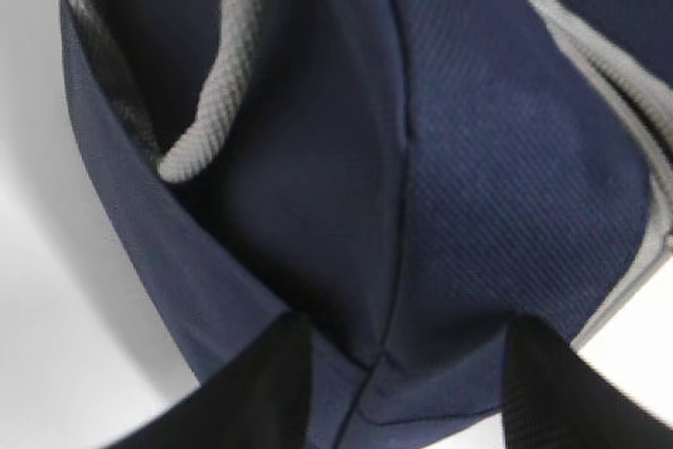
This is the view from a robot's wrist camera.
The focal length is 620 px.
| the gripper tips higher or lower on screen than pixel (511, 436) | higher |
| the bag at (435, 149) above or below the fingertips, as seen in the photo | above |
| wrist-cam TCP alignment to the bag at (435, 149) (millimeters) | 3 to the right, 49 up |
